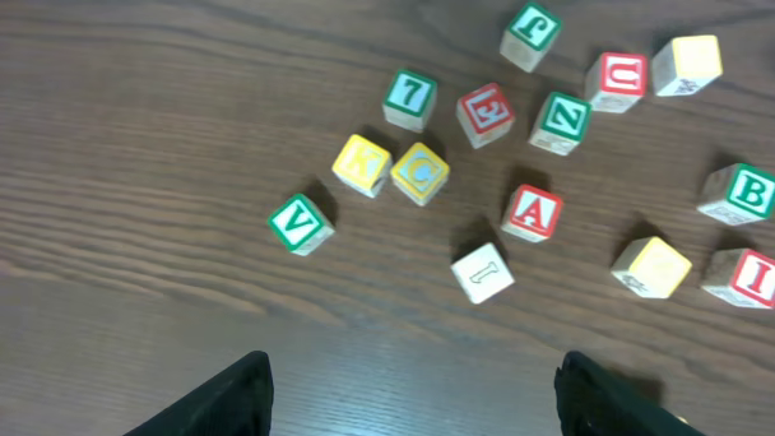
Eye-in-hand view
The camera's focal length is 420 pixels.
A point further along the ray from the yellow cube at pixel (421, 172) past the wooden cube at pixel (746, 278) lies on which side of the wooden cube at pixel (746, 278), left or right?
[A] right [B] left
A
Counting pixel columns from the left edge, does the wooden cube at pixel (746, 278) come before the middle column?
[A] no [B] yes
A
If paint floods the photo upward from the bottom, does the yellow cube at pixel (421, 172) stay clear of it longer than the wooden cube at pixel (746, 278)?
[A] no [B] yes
B
